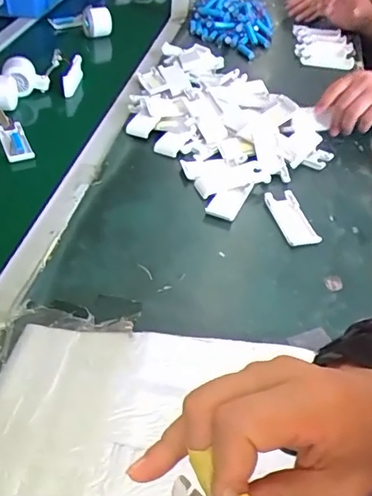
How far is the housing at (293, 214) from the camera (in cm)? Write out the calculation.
Edges: (270, 192), (305, 245)
True size ≈ 8.6 cm
Apparent size = sqrt((305 - 270)^2 + (245 - 192)^2) = 64 px
Focal length ≈ 520 px
Depth = focal length * true size / apparent size = 520 * 8.6 / 64 = 69.9 cm
